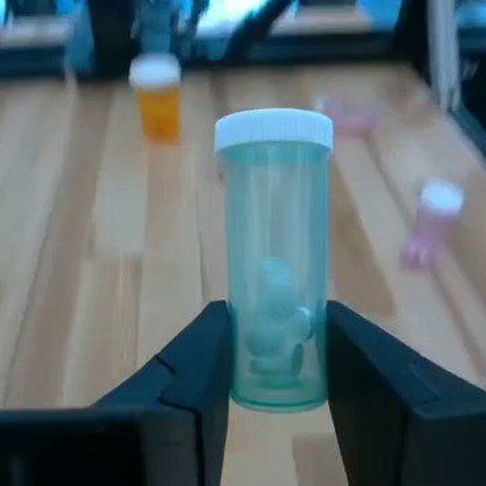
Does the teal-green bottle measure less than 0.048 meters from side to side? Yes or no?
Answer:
yes
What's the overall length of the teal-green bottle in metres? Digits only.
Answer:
0.066
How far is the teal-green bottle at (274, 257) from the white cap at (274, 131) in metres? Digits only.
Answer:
0.027
